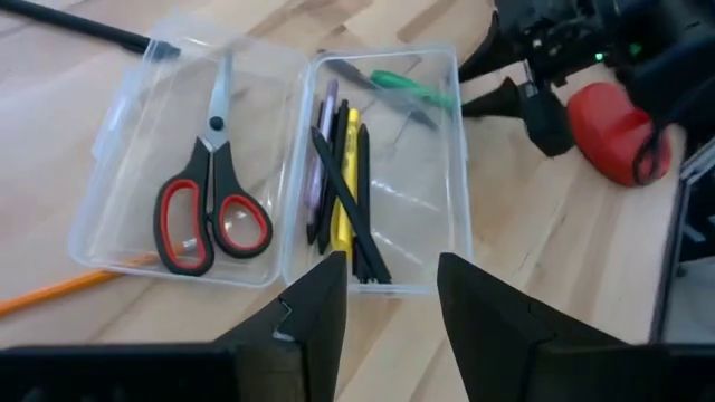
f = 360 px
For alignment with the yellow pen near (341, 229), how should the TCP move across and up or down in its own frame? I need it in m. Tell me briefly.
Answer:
The gripper should go 0.025 m left and 0.053 m down.
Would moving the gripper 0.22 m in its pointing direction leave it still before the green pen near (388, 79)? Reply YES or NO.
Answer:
YES
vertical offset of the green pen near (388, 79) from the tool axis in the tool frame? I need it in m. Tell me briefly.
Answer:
Go 0.050 m up.
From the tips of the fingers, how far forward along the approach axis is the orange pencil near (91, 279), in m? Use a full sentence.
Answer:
The remaining forward travel before the fingers are even with the orange pencil near (91, 279) is 0.098 m.
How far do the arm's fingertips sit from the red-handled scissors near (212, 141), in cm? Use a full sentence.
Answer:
The gap from the gripper tips to the red-handled scissors near (212, 141) is around 21.8 cm.
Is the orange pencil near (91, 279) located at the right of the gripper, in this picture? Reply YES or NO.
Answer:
NO
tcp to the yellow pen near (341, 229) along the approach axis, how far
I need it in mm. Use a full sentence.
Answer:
The forward distance from the fingertips along the tool axis to the yellow pen near (341, 229) is 149 mm.
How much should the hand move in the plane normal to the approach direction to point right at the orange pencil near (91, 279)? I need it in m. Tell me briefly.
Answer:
The gripper should go 0.180 m left and 0.066 m down.
